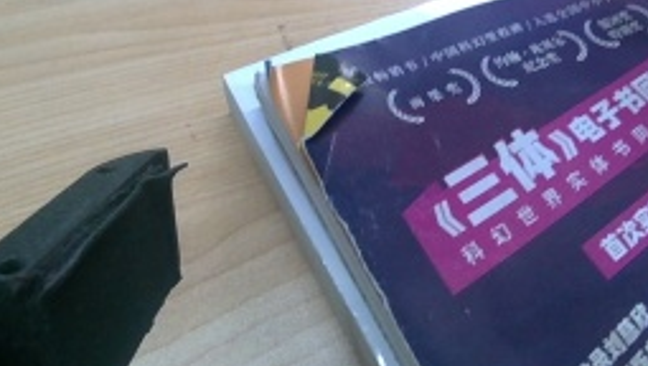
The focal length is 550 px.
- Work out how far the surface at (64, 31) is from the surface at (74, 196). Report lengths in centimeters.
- It comes to 17 cm.
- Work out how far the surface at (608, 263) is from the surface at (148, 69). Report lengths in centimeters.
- It comes to 17 cm.
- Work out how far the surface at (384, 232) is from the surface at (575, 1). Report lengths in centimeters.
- It comes to 12 cm.
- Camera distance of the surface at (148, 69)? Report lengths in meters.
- 0.21 m from the camera.
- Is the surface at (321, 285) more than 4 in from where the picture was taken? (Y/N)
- Y
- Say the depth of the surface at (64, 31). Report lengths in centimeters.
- Maybe 22 cm.
